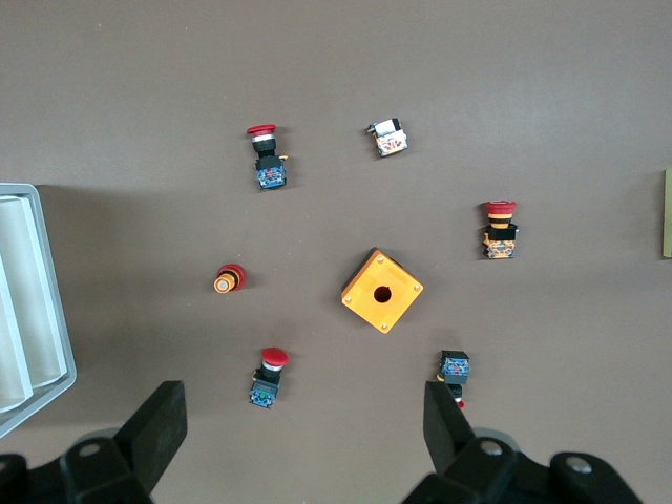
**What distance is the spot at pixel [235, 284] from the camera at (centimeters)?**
Around 53.6 centimeters.

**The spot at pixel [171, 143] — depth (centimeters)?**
Its depth is about 53.3 centimeters.

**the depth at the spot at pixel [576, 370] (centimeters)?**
Roughly 59.1 centimeters.

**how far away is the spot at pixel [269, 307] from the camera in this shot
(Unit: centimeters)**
Roughly 57.2 centimeters from the viewpoint.

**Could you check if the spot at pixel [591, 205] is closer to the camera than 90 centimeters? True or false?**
True.

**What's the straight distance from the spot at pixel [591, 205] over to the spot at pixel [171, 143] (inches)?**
Around 22.4 inches.

